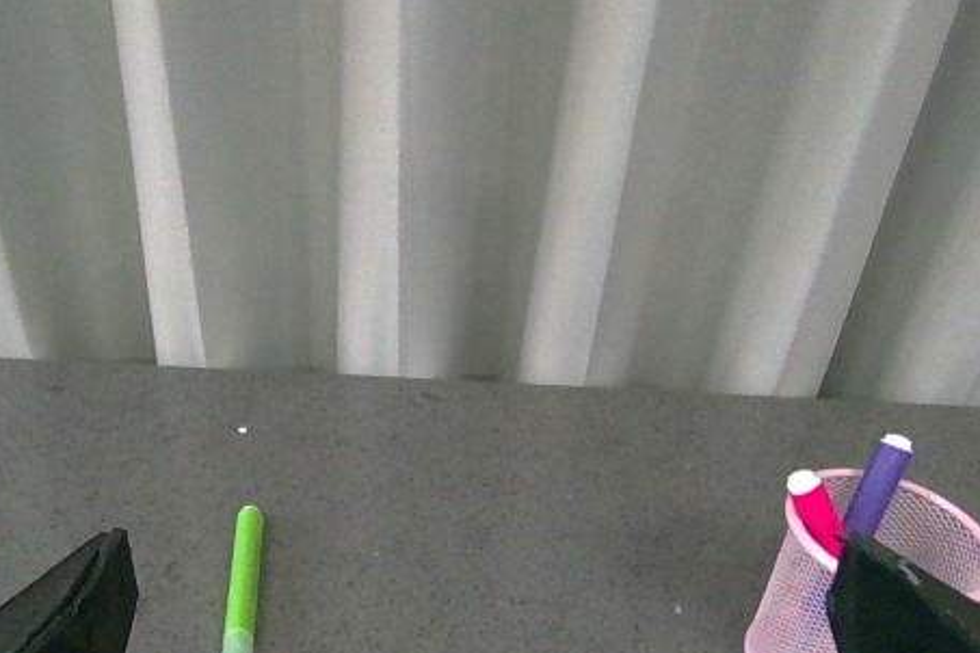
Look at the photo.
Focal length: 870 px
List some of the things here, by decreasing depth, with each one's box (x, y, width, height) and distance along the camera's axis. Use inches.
1. red marker: [787, 469, 59, 89], 15.8 in
2. purple marker: [844, 432, 69, 104], 14.2 in

